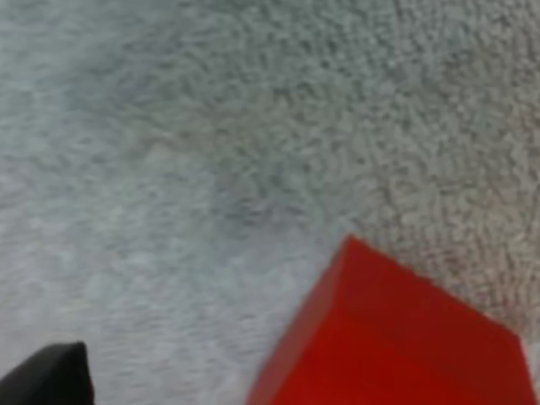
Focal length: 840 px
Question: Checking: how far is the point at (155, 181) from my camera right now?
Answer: 16.6 cm

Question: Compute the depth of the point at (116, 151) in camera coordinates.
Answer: 16.6 cm

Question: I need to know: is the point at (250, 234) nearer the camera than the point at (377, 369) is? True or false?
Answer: false

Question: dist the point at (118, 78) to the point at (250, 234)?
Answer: 3.9 cm

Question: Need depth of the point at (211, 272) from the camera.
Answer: 17.0 cm

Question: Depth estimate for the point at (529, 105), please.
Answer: 15.1 cm

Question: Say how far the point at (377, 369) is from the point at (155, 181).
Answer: 6.2 cm

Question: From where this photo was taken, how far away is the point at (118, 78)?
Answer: 16.1 cm

